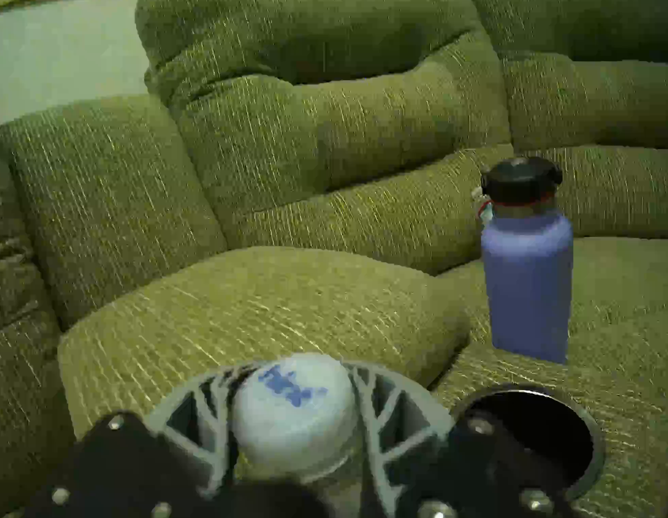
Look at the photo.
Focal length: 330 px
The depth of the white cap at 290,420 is 8.8 centimeters.
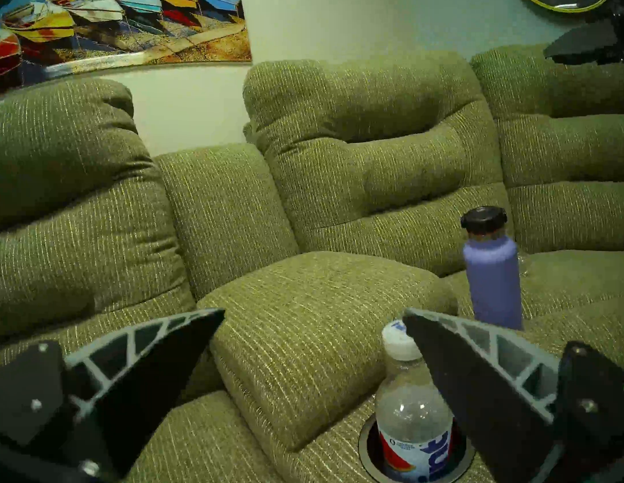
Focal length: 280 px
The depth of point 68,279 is 39.5 centimeters.
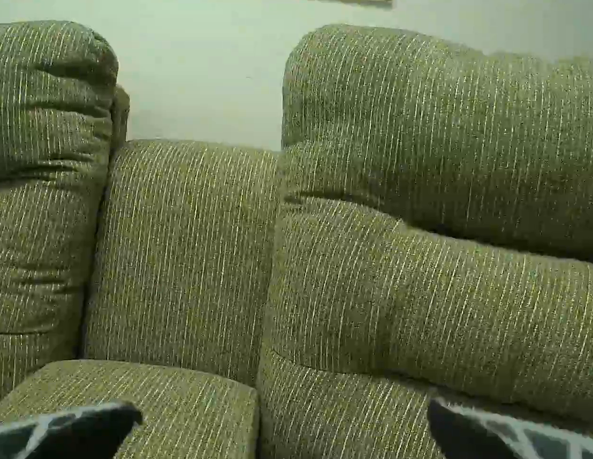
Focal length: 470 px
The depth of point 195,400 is 54.1 centimeters.
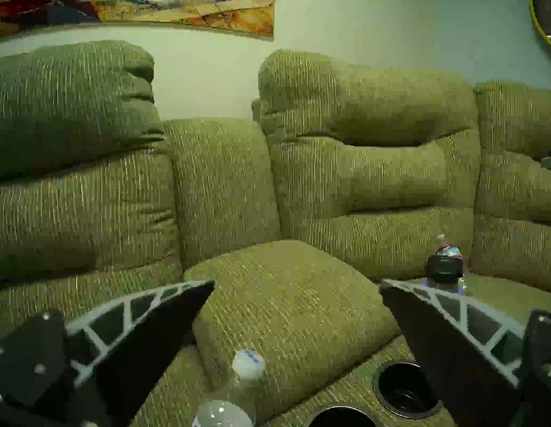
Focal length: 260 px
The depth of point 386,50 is 121.5 centimeters.
